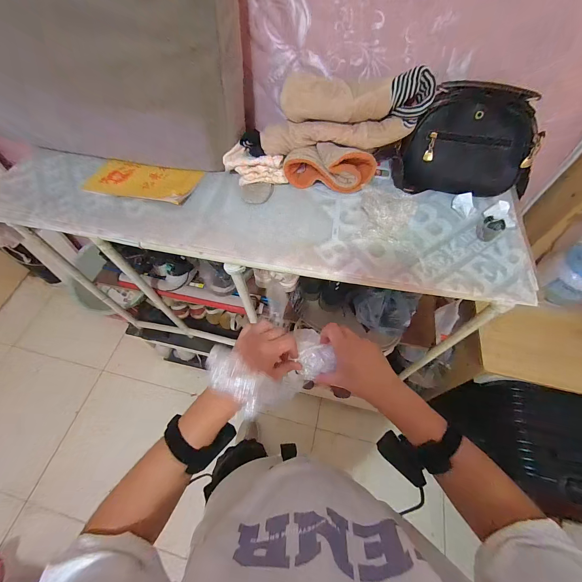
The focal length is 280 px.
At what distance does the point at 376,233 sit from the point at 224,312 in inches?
32.41

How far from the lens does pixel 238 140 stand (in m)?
0.61

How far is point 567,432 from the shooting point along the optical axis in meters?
0.94

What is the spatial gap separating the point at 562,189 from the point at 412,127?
41.2 cm

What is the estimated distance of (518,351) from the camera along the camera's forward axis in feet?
3.55

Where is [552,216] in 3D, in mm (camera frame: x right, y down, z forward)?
(629, -179, 663)

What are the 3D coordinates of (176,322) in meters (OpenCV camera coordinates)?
(-0.425, 0.116, 1.028)

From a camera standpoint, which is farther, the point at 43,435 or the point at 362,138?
the point at 43,435

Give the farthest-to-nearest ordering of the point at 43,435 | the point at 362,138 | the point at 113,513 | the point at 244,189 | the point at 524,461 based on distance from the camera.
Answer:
the point at 43,435, the point at 524,461, the point at 244,189, the point at 362,138, the point at 113,513

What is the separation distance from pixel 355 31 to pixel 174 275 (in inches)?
29.66

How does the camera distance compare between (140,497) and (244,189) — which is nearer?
(140,497)

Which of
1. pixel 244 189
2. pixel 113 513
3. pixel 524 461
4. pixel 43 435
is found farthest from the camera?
pixel 43 435

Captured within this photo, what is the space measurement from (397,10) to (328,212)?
0.37m

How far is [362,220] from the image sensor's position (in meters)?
0.58

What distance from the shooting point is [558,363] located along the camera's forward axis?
3.167ft

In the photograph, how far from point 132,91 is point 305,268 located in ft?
1.63

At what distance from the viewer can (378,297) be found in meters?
0.77

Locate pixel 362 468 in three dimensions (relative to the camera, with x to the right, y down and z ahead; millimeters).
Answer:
(311, 769, 1195)

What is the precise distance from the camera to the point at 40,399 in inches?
58.80

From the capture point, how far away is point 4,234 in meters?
0.69

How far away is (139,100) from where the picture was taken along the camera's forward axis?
0.57 metres

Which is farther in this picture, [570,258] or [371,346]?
[570,258]

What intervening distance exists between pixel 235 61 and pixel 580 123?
0.70 meters
